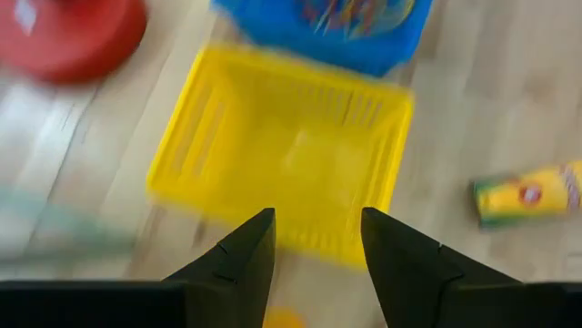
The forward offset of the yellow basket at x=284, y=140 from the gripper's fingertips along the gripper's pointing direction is 14.1 cm.
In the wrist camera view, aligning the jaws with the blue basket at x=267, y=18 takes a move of 2.9 cm to the left and 8.3 cm up.
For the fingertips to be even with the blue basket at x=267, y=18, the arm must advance 13.6 cm.
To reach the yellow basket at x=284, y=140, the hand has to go left.
